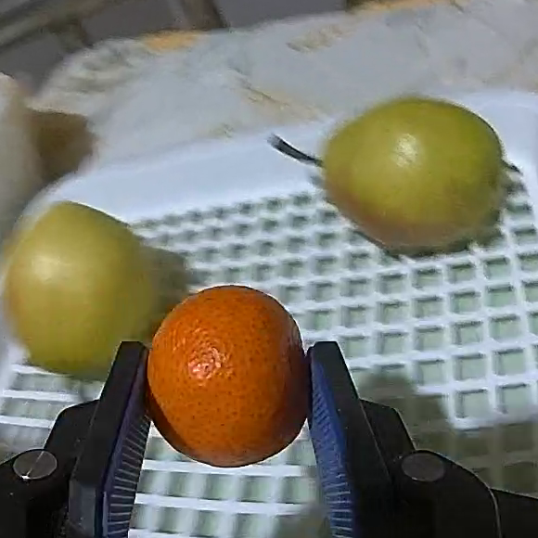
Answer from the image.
What is the depth value of the orange at (228, 368)? Reply in plain English. -> From the look of it, the orange at (228, 368) is 100 mm from the camera.
Would you say the orange at (228, 368) is wider than 57 mm? -> No
